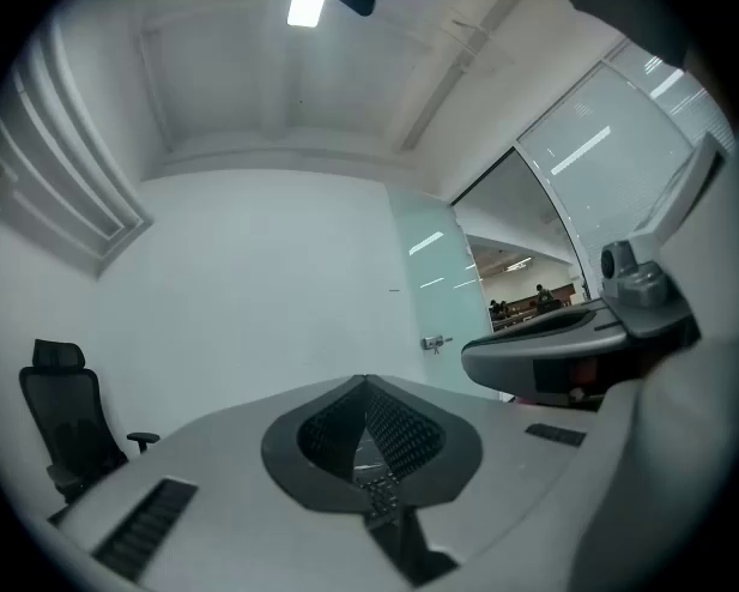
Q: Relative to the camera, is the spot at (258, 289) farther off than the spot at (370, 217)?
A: no
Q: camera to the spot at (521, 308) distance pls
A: 14.1 feet
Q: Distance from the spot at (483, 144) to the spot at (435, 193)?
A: 2.9 feet
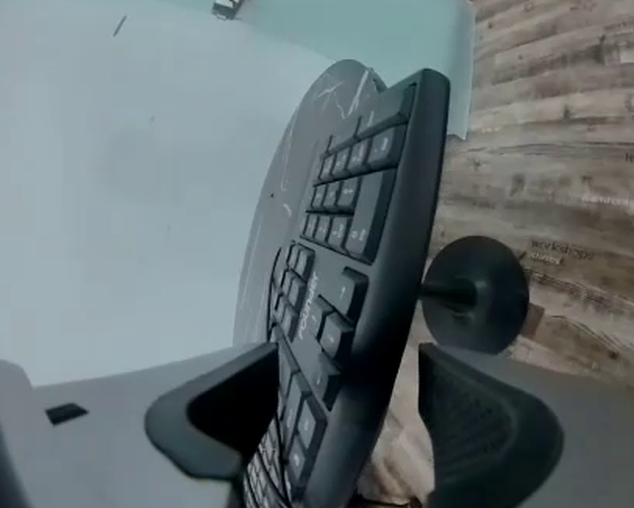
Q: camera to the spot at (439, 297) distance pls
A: 2.2 feet
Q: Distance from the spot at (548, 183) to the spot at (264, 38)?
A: 3.5 feet
